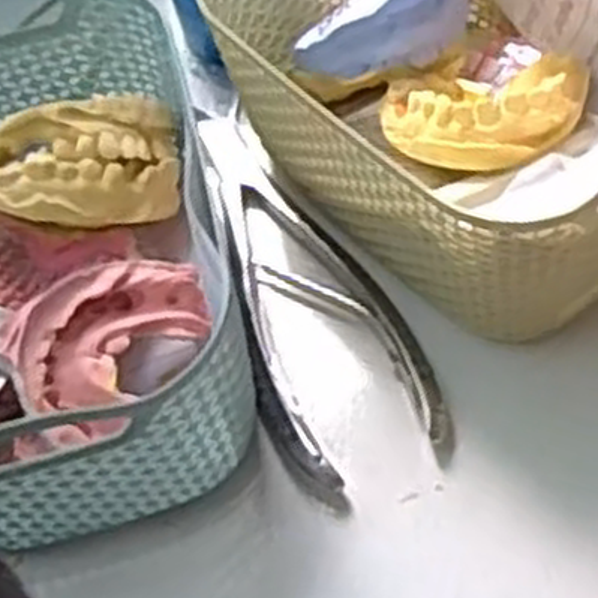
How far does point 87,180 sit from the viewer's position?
39.0 cm

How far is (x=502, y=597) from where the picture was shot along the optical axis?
351 mm

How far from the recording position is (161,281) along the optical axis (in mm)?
387

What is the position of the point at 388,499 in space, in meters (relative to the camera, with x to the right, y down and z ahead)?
(0.029, 0.063, 0.372)

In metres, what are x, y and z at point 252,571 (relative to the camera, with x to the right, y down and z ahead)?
(-0.014, 0.084, 0.369)

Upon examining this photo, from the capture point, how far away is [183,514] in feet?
1.253

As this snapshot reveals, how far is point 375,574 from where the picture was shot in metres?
0.360

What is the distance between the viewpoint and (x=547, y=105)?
0.375 m

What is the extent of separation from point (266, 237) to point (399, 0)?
0.340 ft

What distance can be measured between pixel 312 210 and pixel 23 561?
153 mm

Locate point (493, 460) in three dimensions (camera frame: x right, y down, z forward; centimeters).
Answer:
(6.2, 5.2, 37.3)

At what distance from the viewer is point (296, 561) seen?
1.208ft

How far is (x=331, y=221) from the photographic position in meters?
0.423

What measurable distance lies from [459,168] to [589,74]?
0.065 metres

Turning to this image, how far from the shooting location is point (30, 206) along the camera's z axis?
1.280ft
